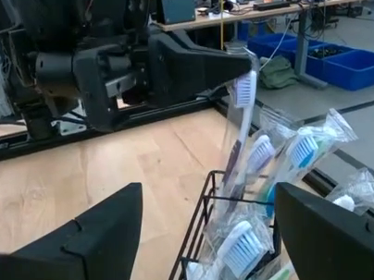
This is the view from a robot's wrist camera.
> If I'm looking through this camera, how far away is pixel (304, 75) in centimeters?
293.0 centimeters
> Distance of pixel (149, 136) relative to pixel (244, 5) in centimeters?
228.8 centimeters
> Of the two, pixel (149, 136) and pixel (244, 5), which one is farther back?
pixel (244, 5)
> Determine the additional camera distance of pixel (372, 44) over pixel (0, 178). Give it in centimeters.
328.7 centimeters
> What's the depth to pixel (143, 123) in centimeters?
63.7 centimeters
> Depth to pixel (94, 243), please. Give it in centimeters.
6.2 centimeters
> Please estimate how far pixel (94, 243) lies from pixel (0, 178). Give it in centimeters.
54.3 centimeters
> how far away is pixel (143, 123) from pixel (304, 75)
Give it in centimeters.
267.4 centimeters
